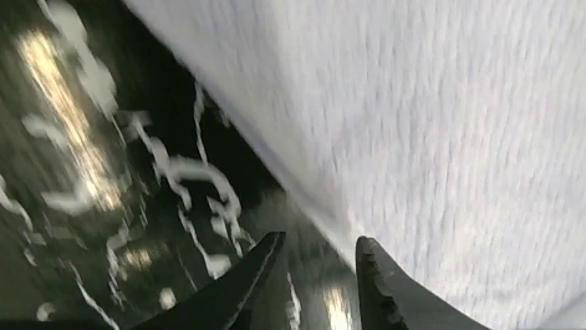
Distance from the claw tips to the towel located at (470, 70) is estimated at 79 millimeters.
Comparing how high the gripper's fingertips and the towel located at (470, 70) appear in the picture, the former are lower.
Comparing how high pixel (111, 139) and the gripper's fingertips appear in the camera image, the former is higher.
